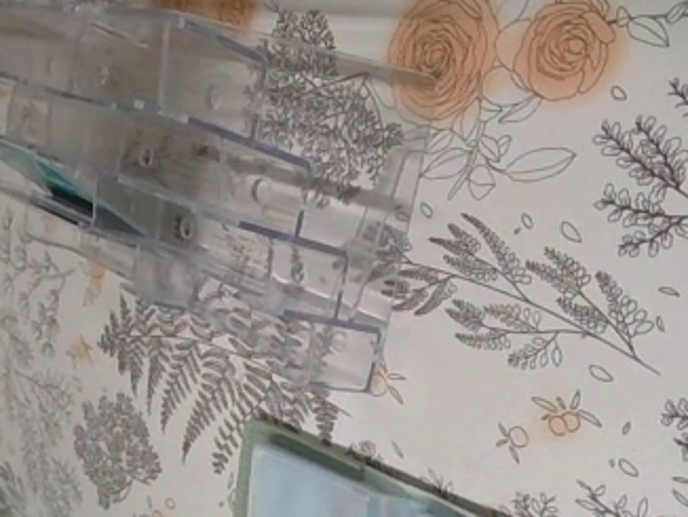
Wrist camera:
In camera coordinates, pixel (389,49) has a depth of 26.4 centimeters.
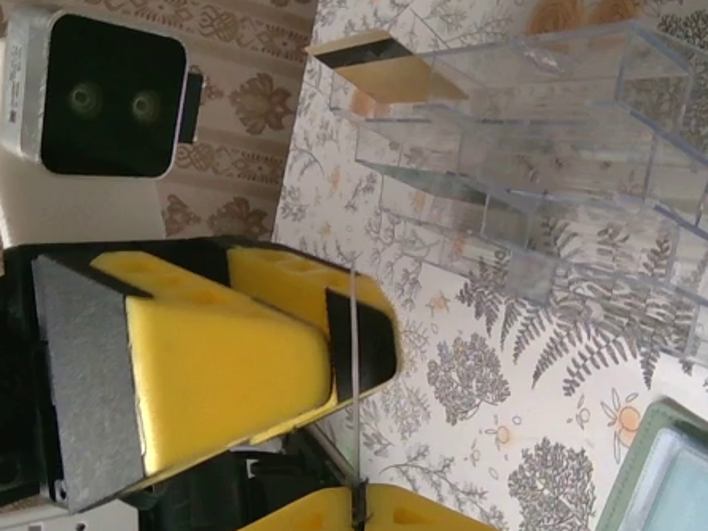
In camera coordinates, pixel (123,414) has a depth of 12.2 centimeters.
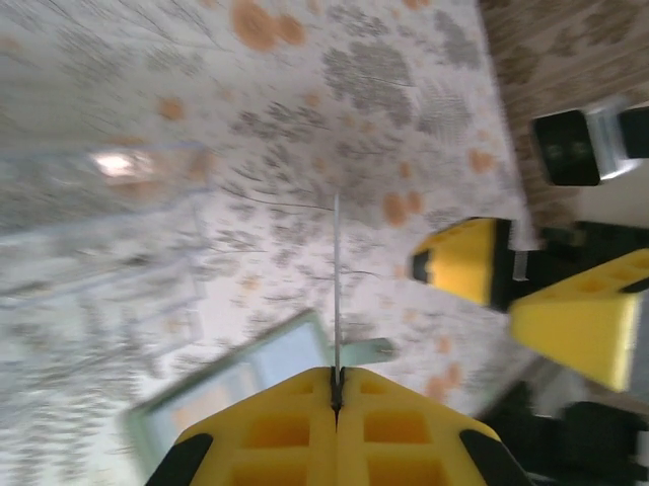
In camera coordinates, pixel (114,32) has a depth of 25.8 centimeters.
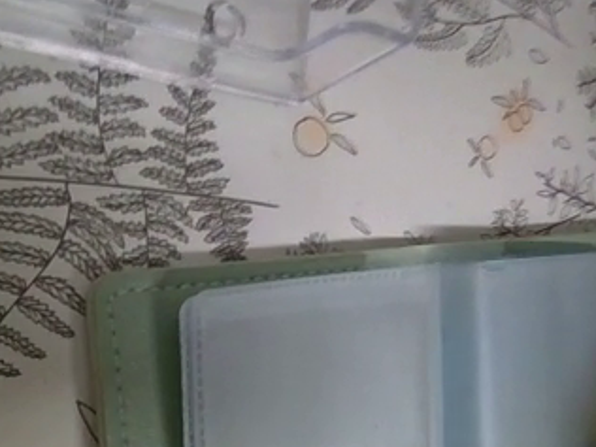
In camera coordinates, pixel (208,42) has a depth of 13.4 centimeters.
